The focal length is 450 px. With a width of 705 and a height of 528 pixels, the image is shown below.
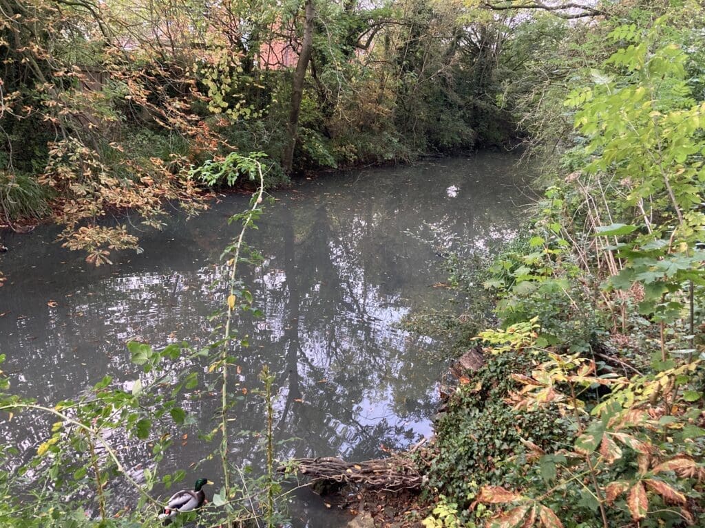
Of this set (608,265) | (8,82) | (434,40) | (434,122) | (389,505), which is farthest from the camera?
(434,122)

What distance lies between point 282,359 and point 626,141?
383 cm

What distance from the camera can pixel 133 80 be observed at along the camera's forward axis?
5473mm

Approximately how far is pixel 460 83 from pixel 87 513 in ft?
63.5

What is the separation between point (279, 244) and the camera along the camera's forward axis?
8.28 m

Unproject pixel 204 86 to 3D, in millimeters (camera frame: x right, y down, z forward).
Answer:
(-3761, -4495, 11297)

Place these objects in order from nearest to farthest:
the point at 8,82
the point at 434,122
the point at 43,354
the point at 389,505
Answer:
1. the point at 389,505
2. the point at 43,354
3. the point at 8,82
4. the point at 434,122

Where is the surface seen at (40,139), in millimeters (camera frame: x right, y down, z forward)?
(-5515, -2195, 7871)

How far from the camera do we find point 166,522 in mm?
2729

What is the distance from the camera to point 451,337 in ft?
14.8

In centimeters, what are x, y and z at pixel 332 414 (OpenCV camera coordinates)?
(-18, 135, 399)

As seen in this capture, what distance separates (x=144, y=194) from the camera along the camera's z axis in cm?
512

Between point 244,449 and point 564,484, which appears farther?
point 244,449

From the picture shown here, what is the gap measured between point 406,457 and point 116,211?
26.7ft

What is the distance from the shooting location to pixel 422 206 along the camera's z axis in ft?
37.3

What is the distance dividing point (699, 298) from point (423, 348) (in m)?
3.09

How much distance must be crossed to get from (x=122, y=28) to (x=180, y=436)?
195 inches

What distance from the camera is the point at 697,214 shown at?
207cm

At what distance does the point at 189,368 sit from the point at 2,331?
90.1 inches

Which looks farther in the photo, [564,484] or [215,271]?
[215,271]

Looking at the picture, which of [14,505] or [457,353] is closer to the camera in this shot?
[14,505]

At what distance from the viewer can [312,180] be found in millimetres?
13047

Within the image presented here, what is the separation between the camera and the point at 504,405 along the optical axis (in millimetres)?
2771
